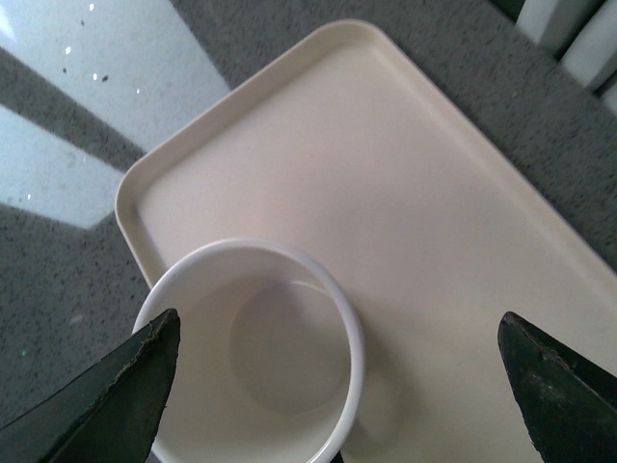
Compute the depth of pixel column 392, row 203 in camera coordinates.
approximately 235 mm
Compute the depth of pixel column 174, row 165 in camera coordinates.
approximately 267 mm
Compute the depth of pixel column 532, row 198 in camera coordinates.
approximately 216 mm
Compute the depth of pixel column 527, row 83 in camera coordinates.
approximately 239 mm
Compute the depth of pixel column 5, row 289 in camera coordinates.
approximately 268 mm
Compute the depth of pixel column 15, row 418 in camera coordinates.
approximately 243 mm
